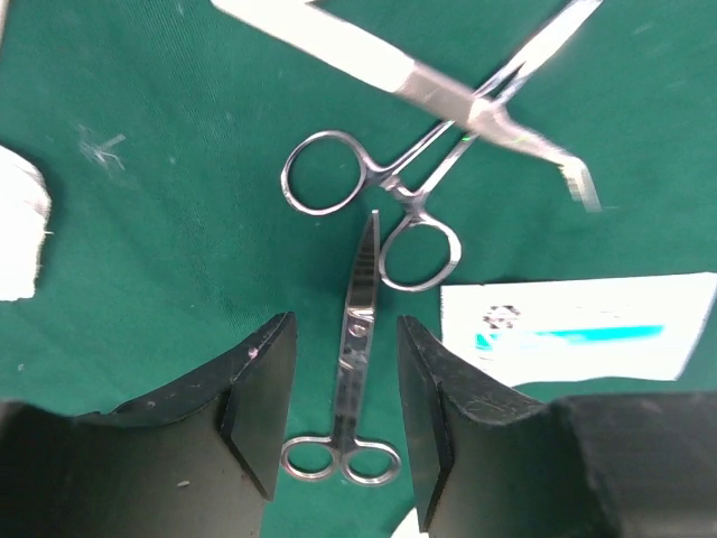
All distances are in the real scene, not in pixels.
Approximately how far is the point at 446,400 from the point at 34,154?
0.470 feet

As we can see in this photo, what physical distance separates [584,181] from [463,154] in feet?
0.129

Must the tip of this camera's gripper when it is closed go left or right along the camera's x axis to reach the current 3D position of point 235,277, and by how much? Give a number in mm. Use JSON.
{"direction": "left", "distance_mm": 38}

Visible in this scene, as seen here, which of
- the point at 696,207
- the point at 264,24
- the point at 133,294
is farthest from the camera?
the point at 133,294

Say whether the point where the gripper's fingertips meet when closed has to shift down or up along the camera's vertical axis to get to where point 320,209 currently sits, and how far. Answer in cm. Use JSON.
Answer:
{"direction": "up", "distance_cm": 3.8}

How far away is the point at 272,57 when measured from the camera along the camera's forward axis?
0.121m

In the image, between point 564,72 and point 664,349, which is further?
point 664,349

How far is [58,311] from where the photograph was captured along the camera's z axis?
0.163 metres

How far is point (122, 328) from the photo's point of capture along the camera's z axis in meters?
0.167

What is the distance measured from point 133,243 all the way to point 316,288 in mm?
64

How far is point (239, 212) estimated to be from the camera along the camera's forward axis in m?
0.143

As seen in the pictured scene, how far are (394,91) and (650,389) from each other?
0.157 metres

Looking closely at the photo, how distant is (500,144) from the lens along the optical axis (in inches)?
5.12

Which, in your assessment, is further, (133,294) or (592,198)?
(133,294)

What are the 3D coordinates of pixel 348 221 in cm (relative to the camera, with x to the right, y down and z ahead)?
(-0.4, -1.8, 14.3)

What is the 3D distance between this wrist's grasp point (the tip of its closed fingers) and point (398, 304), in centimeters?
2.2

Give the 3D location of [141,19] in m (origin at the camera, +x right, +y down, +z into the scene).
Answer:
(-0.059, -0.069, 0.117)

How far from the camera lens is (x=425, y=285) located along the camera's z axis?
153 mm

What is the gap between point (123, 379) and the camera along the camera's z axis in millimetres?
179

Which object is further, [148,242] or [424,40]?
[148,242]

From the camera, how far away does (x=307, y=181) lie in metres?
0.137

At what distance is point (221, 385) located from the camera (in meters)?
0.086

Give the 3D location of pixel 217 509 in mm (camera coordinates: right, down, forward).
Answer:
(-24, 39, 72)

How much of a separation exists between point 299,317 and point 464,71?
0.098 metres

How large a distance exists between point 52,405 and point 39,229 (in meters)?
0.089

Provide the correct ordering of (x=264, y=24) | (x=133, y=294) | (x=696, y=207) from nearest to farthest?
1. (x=264, y=24)
2. (x=696, y=207)
3. (x=133, y=294)

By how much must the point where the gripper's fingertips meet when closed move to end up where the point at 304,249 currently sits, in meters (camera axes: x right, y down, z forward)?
(-0.014, -0.025, -0.001)
